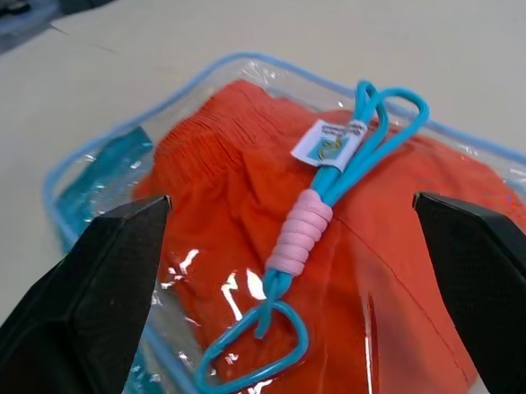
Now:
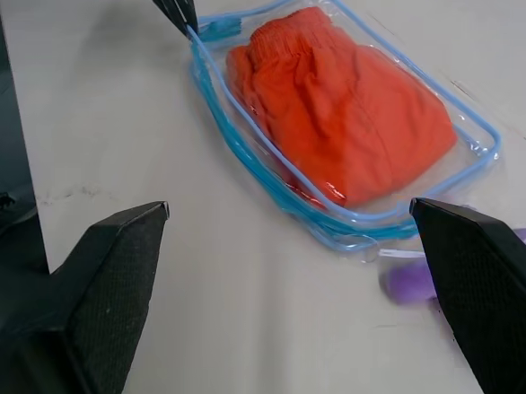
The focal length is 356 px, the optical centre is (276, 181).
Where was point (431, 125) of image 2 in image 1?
hidden
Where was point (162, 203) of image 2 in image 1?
on the gripper
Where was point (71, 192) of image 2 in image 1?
out of view
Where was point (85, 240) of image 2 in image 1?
on the gripper
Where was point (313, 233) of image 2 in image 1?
out of view
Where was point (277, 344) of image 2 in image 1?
out of view
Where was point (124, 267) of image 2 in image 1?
on the gripper
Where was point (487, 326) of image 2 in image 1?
on the gripper
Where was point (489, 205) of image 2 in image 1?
out of view
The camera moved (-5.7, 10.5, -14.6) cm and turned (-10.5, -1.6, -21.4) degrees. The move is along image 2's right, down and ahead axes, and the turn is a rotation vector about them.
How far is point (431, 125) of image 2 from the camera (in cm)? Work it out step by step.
Match in image 1: hidden, so can't triangulate
Estimated depth ≈ 29.4 cm
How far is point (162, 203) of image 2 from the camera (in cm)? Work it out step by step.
Match in image 1: it moves with the camera, so can't triangulate
Estimated depth ≈ 10.0 cm
